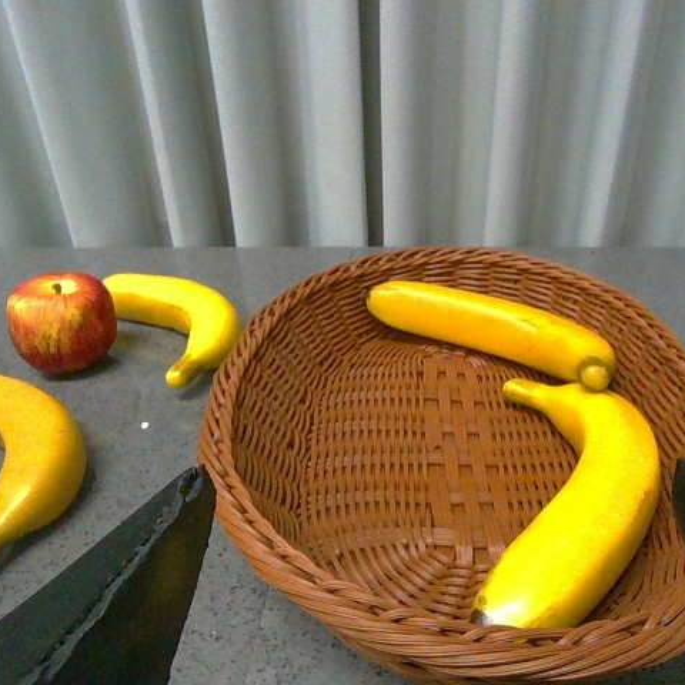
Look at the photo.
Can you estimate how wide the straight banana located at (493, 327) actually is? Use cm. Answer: about 4.0 cm
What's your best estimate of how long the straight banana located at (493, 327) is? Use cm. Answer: about 17.4 cm
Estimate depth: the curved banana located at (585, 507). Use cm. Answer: about 24.1 cm
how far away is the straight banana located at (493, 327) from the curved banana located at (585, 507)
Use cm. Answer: about 16.5 cm
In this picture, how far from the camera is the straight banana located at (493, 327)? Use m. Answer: about 0.384 m
